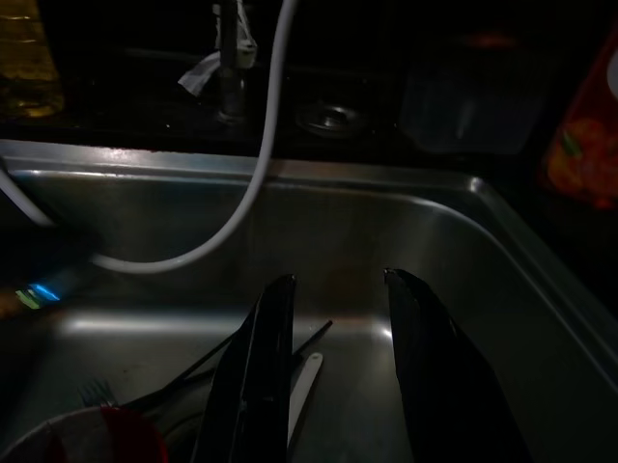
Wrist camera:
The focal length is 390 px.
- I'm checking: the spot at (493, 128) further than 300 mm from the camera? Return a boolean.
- true
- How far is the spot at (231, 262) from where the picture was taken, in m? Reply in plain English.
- Relative to the camera, the spot at (231, 262) sits at a depth of 0.399 m.
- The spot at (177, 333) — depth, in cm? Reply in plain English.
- Looking through the camera, the spot at (177, 333) is about 41.6 cm away.
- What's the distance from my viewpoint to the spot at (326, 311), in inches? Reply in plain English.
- The range from the camera to the spot at (326, 311) is 17.3 in.
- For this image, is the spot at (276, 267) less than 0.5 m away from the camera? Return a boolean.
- true
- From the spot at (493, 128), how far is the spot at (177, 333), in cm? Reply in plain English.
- From the spot at (493, 128) to the spot at (177, 333) it is 39.1 cm.
